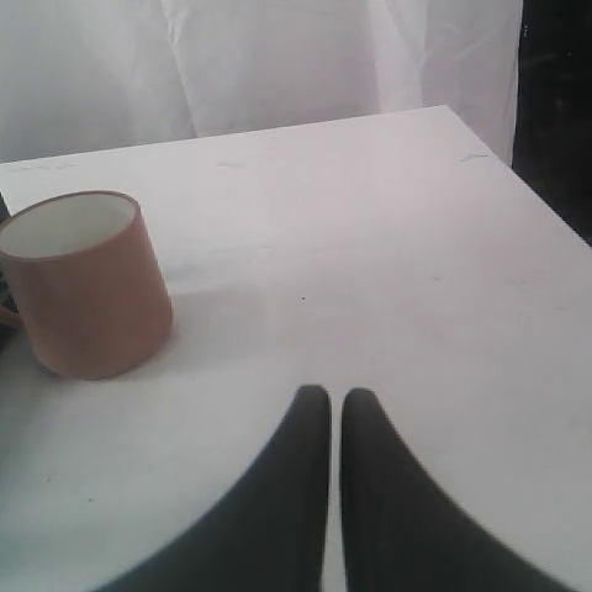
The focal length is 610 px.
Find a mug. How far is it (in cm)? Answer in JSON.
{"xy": [77, 259], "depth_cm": 34.9}
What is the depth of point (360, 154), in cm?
67.8
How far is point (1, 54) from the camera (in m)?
0.704
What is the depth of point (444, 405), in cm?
35.9
